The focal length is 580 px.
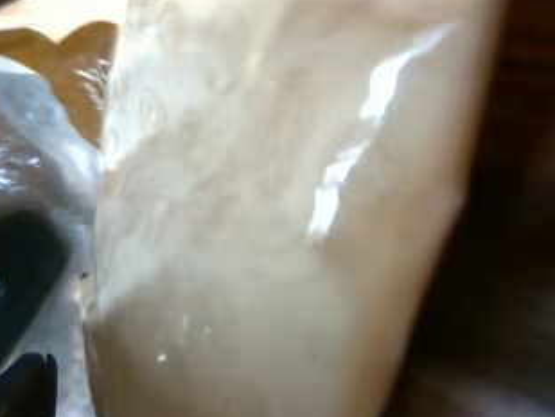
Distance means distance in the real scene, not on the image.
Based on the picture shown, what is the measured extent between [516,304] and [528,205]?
15 mm

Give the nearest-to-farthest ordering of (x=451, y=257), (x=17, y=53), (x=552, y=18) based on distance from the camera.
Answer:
(x=552, y=18), (x=451, y=257), (x=17, y=53)

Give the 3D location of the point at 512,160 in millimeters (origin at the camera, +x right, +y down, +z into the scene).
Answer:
(28, -6, 76)

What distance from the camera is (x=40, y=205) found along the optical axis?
0.123 m

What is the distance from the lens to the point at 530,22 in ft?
0.221

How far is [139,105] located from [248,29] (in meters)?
0.029

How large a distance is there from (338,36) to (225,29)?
0.019 m

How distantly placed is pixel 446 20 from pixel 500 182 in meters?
0.022

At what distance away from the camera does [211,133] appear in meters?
0.095

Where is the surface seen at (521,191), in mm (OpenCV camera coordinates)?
(29, -2, 77)

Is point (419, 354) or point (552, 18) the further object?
point (419, 354)

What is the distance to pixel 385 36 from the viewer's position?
73mm

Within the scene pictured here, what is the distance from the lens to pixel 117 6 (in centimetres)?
10.1

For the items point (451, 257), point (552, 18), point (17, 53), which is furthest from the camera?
point (17, 53)

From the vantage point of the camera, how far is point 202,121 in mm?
95

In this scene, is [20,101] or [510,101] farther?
[20,101]

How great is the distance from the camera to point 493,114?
7.5cm

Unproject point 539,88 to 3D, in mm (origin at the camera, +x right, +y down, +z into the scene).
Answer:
(29, -14, 70)

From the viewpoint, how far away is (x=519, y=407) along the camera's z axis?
0.303 feet

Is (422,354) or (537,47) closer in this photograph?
(537,47)

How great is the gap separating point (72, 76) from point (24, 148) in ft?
0.079

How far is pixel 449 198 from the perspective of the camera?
86 mm
